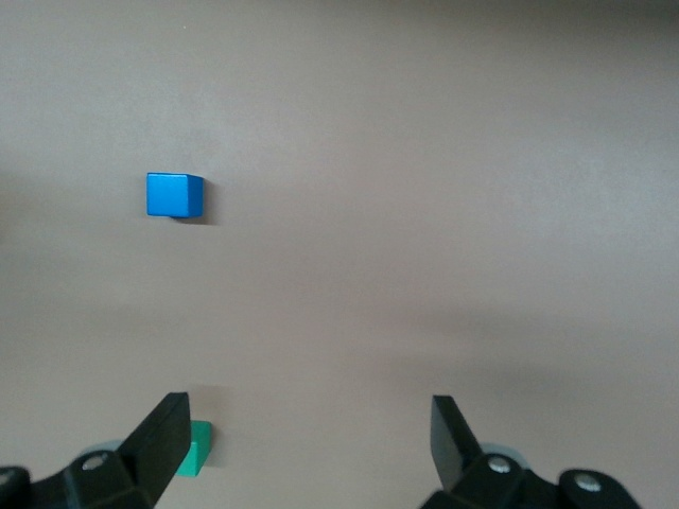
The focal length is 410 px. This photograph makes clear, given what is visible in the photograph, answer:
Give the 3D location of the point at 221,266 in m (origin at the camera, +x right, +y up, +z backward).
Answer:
(-0.158, -0.014, -0.536)

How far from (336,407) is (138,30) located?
54.6 centimetres

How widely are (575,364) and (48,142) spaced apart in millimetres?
748

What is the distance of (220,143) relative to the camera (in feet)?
1.693

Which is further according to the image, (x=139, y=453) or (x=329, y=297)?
(x=329, y=297)

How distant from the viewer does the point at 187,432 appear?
15.4cm

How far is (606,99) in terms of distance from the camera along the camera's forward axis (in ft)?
1.663

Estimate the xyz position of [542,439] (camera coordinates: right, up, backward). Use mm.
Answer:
(278, -254, -564)

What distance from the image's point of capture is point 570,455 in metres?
0.567

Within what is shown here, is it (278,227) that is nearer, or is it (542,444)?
(278,227)

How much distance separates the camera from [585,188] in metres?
0.521

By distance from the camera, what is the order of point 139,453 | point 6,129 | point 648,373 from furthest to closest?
1. point 648,373
2. point 6,129
3. point 139,453

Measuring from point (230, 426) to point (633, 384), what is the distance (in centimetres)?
55.4

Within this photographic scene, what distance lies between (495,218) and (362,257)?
17.8 cm

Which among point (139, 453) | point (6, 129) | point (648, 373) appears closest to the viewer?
point (139, 453)

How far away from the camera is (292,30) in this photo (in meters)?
0.499

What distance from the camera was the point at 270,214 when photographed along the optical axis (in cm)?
52.7

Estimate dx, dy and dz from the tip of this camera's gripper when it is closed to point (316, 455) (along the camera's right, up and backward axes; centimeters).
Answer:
(-2.5, -21.8, -40.5)

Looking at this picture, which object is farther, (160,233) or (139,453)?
(160,233)

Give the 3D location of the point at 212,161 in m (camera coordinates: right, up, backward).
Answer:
(-0.164, 0.120, -0.519)

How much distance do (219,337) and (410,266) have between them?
0.270 meters

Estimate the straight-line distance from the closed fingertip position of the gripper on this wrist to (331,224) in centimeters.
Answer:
37.8

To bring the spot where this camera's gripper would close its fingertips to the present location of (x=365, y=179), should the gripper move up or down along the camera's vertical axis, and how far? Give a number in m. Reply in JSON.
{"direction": "up", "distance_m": 0.157}

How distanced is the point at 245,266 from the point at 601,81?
504mm

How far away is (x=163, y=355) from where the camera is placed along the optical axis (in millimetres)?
551

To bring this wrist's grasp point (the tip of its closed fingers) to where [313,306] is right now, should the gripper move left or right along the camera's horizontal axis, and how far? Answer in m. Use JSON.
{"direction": "left", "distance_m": 0.027}

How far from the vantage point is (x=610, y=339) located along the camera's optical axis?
54.5 centimetres
